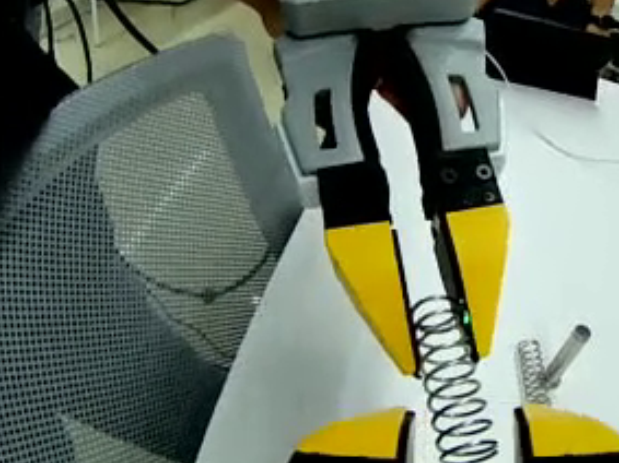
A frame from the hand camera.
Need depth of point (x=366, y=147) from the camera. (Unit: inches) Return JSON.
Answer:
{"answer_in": 6.2}
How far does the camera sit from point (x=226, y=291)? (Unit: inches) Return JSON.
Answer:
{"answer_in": 14.2}
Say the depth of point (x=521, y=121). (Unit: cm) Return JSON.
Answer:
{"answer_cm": 54.8}
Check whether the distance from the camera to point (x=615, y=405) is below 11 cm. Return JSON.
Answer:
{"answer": false}
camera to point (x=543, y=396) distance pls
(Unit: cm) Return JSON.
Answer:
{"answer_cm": 26.3}
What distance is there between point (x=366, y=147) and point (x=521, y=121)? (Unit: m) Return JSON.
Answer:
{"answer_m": 0.481}
